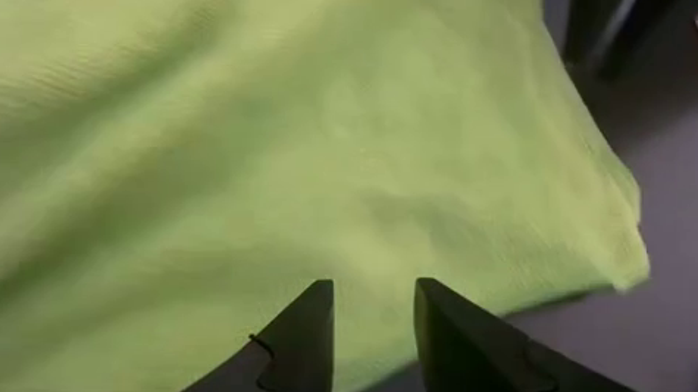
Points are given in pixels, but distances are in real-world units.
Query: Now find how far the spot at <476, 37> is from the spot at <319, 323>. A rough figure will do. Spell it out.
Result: One hundred eighty-six millimetres.
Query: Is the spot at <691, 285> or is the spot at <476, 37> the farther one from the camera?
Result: The spot at <691, 285>.
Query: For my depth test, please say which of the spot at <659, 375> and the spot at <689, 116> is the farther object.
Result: The spot at <689, 116>.
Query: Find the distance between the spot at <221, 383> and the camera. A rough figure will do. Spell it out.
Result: Fifty-nine millimetres.
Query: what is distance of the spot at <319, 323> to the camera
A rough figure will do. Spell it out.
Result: Eighty-one millimetres.
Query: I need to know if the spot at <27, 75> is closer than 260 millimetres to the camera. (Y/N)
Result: Y.
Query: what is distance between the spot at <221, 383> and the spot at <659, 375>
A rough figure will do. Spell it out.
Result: Two hundred forty-three millimetres.
